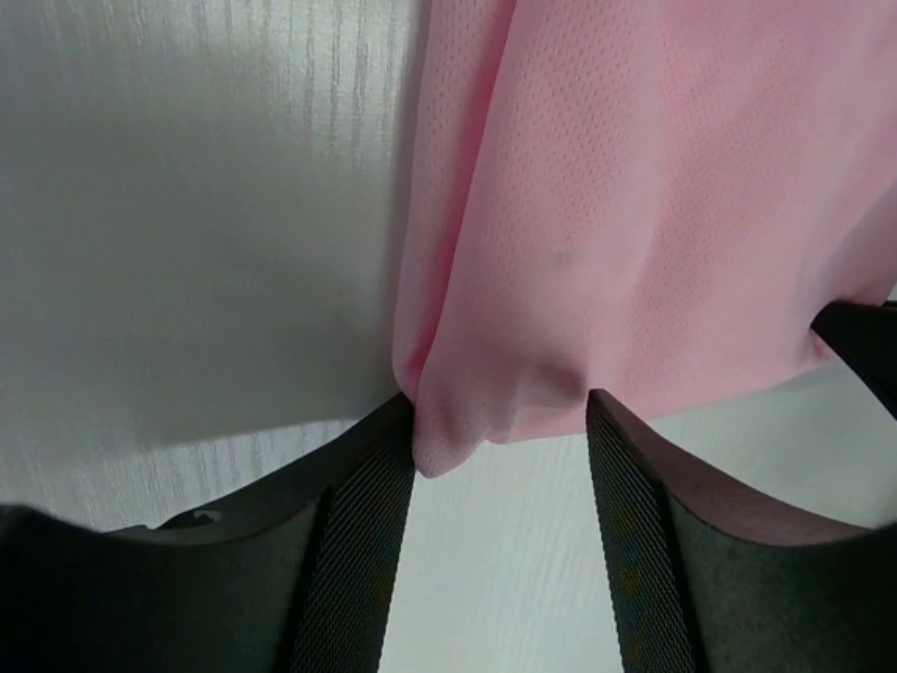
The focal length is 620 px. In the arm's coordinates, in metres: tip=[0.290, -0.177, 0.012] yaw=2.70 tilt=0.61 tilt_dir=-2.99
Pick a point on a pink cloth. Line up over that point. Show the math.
Pink cloth: pixel (686, 146)
Where the gripper would land: (497, 399)
Error right in the image ~ 0.053 m
Error up in the image ~ 0.054 m
Image right, in the arm's axes = (cos(yaw), sin(yaw)) = (cos(2.70), sin(2.70)) = (-0.904, 0.427)
Image up, in the arm's axes = (-sin(yaw), cos(yaw)) = (-0.427, -0.904)
Move = error right * image right + error up * image up = 0.053 * (-0.904, 0.427) + 0.054 * (-0.427, -0.904) = (-0.071, -0.026) m
New position = tip + move = (0.290, -0.177) + (-0.071, -0.026) = (0.219, -0.203) m
Distance to move = sqrt((-0.071)**2 + (-0.026)**2) = 0.076 m
Already lined up (within 0.02 m)? 0.076 >= 0.02, so no
